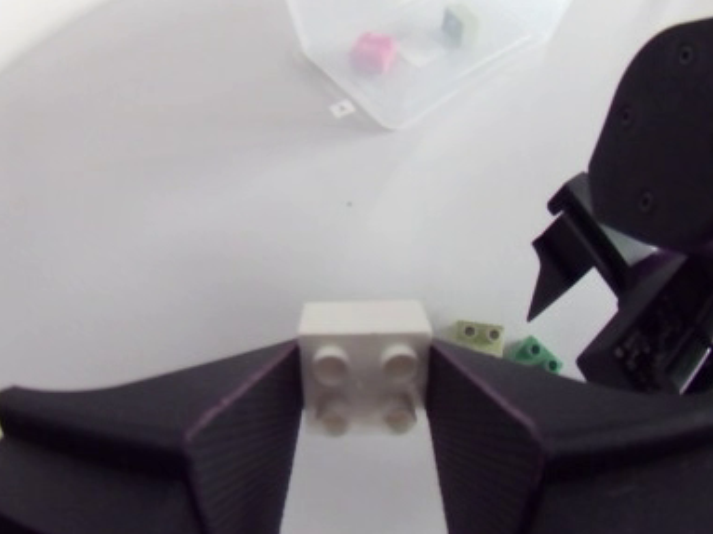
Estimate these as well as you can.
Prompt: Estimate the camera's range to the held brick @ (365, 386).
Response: 4.1 in

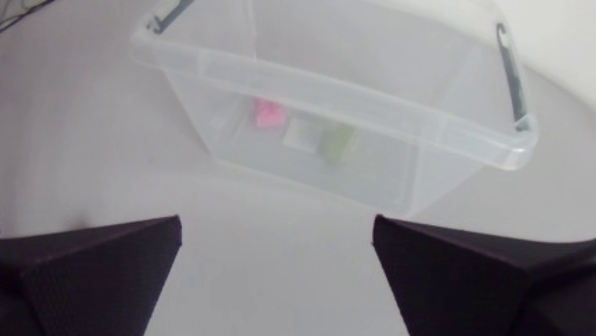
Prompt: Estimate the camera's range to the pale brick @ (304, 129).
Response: 14.5 in

